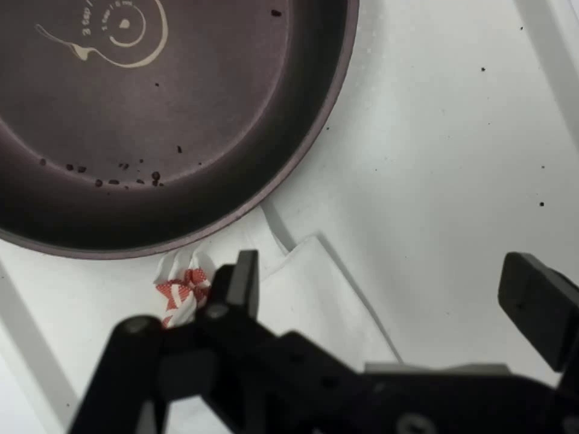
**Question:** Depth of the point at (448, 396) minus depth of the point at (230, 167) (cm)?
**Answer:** Approx. -22.0 cm

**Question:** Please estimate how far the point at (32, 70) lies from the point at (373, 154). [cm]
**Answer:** Approx. 25.0 cm

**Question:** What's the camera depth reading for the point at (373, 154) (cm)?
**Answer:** Approx. 31.6 cm

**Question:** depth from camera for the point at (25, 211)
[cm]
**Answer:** Approx. 29.7 cm

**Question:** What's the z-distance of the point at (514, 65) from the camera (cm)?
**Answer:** Approx. 30.5 cm

